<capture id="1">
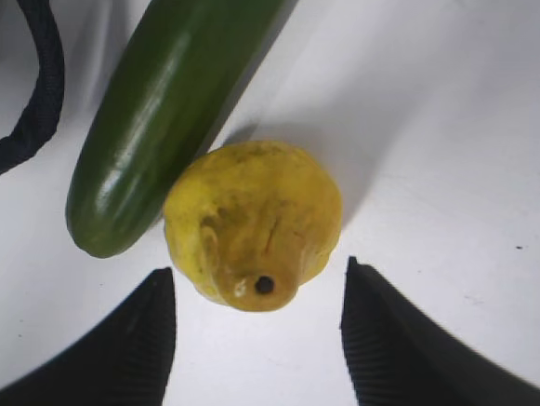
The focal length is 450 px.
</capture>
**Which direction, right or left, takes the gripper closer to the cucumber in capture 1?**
Left

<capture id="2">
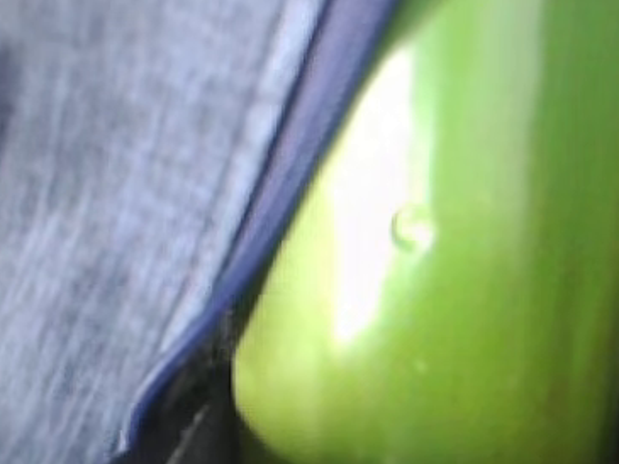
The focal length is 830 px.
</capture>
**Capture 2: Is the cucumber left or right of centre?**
Right

